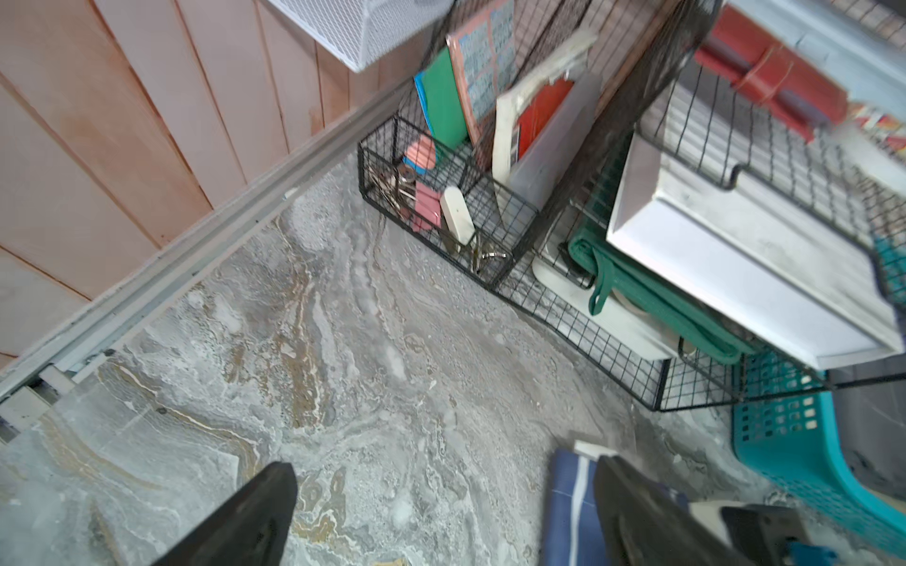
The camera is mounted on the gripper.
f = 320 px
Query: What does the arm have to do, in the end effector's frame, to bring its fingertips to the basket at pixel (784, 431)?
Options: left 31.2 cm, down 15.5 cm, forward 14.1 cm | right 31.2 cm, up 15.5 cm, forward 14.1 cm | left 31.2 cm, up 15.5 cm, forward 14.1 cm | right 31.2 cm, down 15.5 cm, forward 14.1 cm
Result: right 31.2 cm, down 15.5 cm, forward 14.1 cm
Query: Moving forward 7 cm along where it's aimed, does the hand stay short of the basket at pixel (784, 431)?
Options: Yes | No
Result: Yes
